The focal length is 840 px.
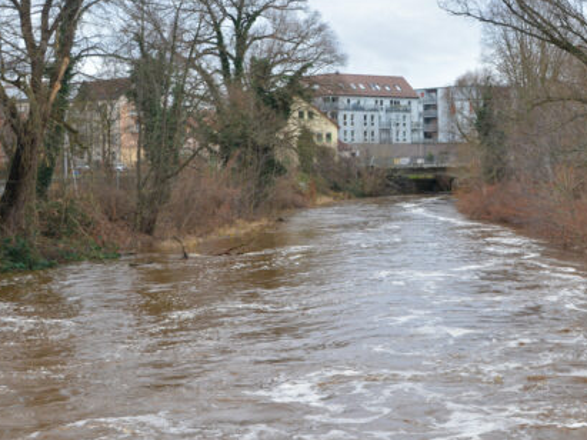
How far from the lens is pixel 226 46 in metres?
42.7

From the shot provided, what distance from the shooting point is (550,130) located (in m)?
25.0

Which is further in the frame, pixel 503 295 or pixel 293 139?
pixel 293 139

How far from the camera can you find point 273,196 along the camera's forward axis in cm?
4442

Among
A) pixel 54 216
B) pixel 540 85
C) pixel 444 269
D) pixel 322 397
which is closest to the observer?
pixel 322 397

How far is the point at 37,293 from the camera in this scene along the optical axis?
19.6m

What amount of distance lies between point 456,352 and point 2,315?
904 centimetres

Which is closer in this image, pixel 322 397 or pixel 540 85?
pixel 322 397

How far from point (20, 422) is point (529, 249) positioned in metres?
20.5

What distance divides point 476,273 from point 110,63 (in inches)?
561

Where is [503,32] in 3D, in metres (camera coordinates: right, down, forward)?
(10.08, -9.03, 39.57)

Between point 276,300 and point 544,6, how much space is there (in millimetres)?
8033

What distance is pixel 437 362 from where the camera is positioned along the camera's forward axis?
12.0 meters

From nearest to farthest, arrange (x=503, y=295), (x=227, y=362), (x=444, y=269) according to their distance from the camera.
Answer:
1. (x=227, y=362)
2. (x=503, y=295)
3. (x=444, y=269)

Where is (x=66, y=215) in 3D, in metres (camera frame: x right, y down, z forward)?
(-6.98, -0.17, 26.75)

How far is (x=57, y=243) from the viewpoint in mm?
25485

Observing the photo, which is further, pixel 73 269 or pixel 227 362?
pixel 73 269

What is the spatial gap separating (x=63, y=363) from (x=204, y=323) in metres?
3.39

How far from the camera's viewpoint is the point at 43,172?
2878 cm

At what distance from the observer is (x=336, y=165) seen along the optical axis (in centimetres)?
6922

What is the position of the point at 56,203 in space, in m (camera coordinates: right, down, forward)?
(-7.32, -0.52, 26.91)

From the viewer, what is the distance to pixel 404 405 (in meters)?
10.00

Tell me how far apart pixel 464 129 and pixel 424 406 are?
47301 millimetres
